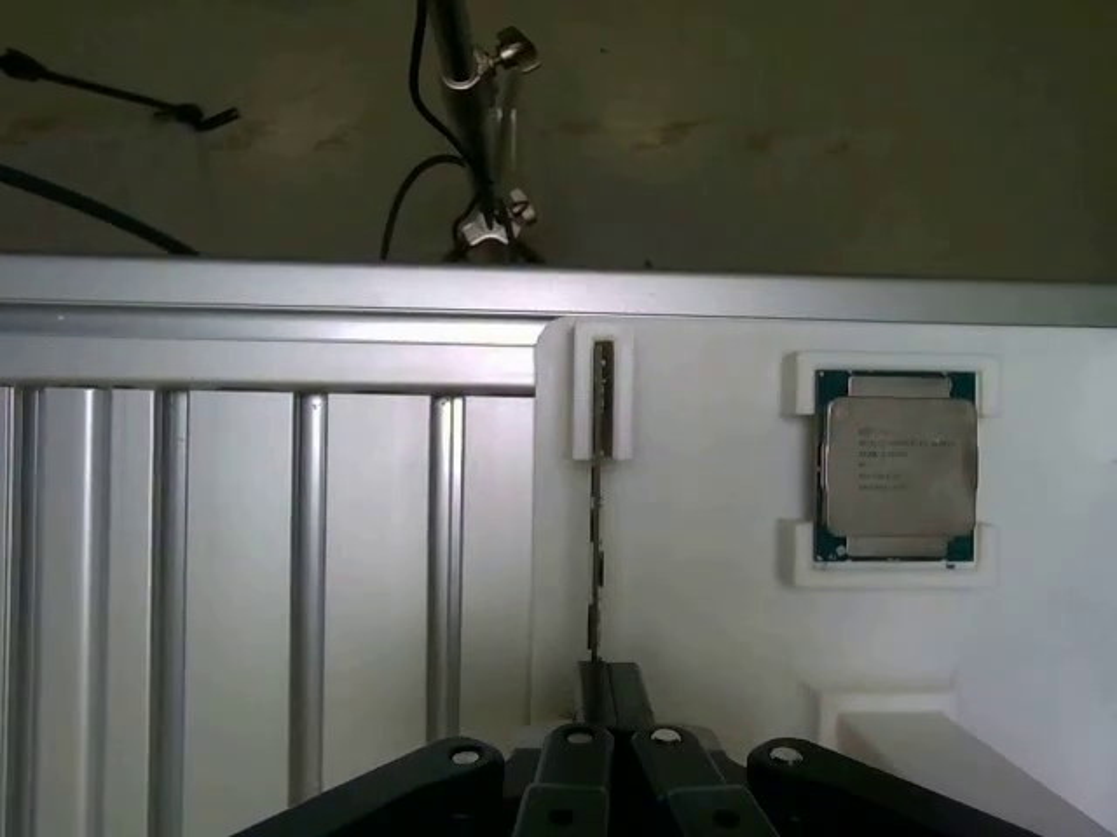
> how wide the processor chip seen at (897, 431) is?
0.043 m
